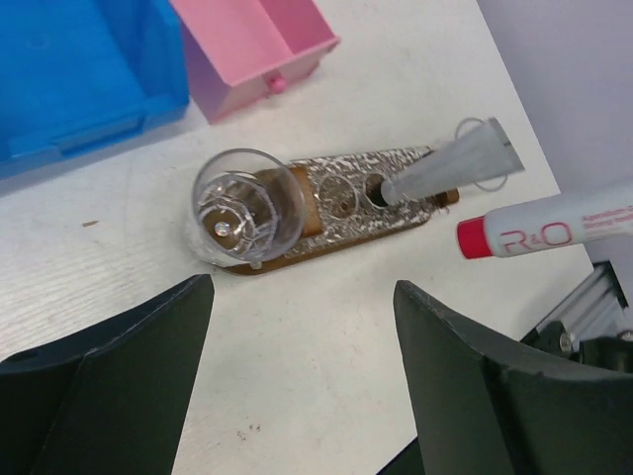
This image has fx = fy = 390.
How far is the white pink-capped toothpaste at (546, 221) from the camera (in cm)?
21.8
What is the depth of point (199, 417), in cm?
33.9
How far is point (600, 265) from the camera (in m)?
0.715
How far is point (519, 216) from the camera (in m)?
0.226
